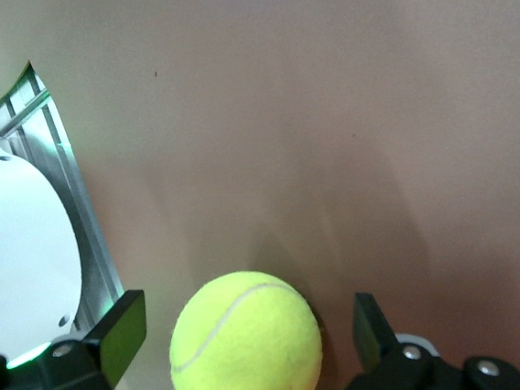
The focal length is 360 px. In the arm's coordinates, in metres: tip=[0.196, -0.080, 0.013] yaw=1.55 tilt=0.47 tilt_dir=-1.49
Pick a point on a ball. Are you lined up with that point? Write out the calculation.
Ball: at (246, 334)
Where the gripper would land: (252, 300)
Offset right in the picture ≈ 0.014 m
Offset up in the picture ≈ 0.004 m
Picture right, in the arm's axes = (cos(yaw), sin(yaw)) = (cos(1.55), sin(1.55)) = (0.021, 1.000)
Picture up, in the arm's axes = (-sin(yaw), cos(yaw)) = (-1.000, 0.021)
Move = offset right · picture right + offset up · picture up = 0.014 · (0.021, 1.000) + 0.004 · (-1.000, 0.021) = (-0.004, 0.014) m
Target = tip + move = (0.196, -0.080) + (-0.004, 0.014) = (0.192, -0.066) m
Length of the move = √((-0.004)² + 0.014²) = 0.015 m
Lined up (within 0.02 m)? 0.015 < 0.02, so yes
